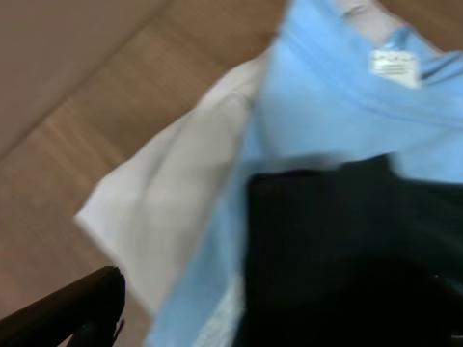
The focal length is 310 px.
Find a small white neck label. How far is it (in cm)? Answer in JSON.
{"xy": [394, 64], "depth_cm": 17.8}
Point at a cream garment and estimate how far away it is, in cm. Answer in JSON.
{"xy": [144, 215], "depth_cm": 19.1}
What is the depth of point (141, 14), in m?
0.268
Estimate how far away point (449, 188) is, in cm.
16.0
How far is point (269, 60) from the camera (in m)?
0.168
